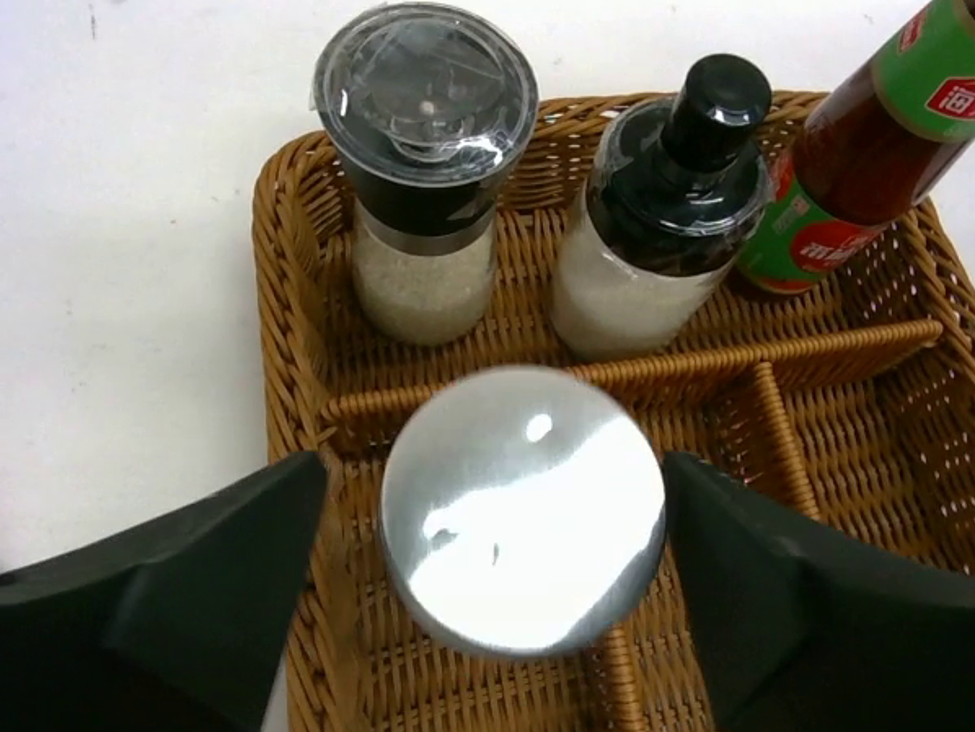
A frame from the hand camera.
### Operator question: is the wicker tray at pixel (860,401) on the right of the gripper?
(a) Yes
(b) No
(a) Yes

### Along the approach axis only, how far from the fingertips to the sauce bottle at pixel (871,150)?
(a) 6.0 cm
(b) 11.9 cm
(b) 11.9 cm

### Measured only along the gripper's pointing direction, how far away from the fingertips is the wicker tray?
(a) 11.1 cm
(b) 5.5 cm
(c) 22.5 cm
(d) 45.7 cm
(a) 11.1 cm

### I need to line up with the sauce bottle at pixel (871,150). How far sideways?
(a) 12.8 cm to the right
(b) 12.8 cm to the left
(a) 12.8 cm to the right

